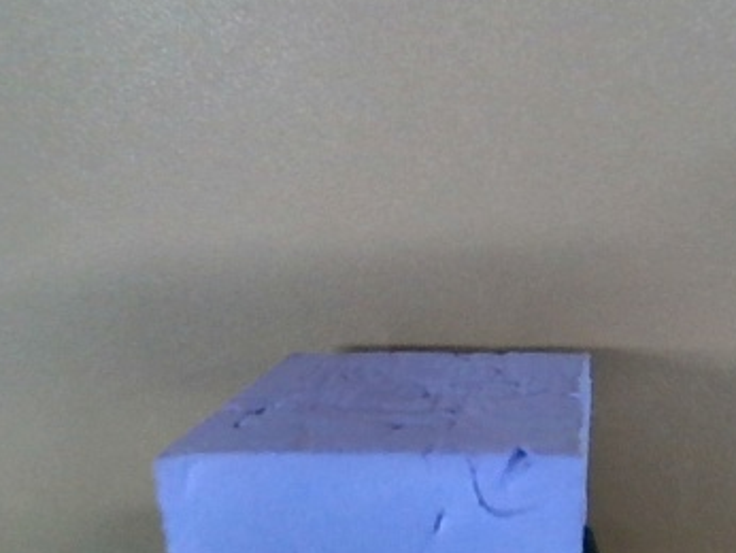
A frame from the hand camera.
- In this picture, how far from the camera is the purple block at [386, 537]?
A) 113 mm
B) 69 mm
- A
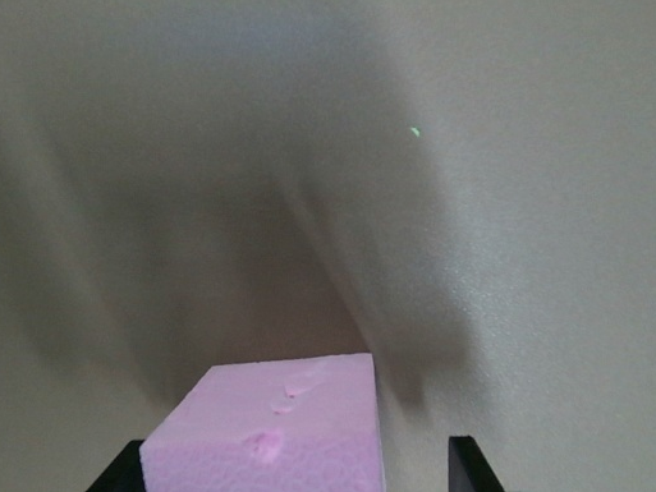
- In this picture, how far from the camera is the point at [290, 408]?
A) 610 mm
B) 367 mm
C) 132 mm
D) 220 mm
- C
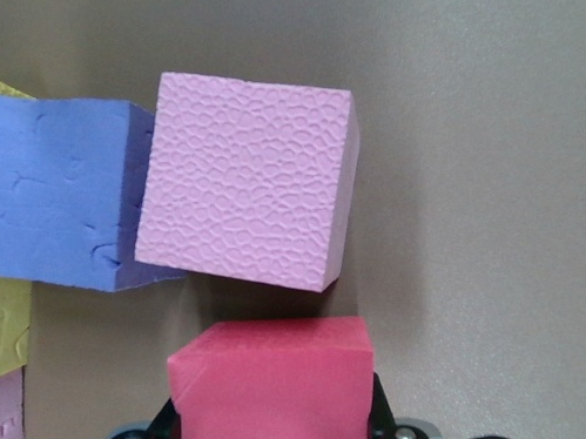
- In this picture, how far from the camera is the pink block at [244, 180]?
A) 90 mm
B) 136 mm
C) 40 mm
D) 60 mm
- B
